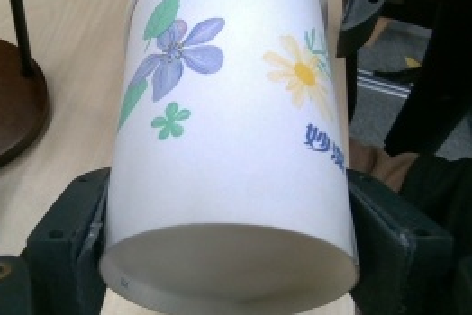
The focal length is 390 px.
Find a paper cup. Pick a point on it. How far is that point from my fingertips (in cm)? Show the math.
Where the fingertips would meet: pixel (217, 197), depth ≈ 11.4 cm
Paper cup: pixel (233, 247), depth ≈ 6.6 cm
Forward = object depth − fingertip depth = 6.6 − 11.4 = -4.8 cm
Right of the fingertips ≈ -0.1 cm
Down from the fingertips ≈ 0.5 cm
Total distance = √(forward² + right² + down²) = √((-4.8)² + (-0.1)² + 0.5²) = 4.8 cm
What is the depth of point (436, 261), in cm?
6.4
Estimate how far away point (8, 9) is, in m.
0.284
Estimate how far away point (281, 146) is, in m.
0.065
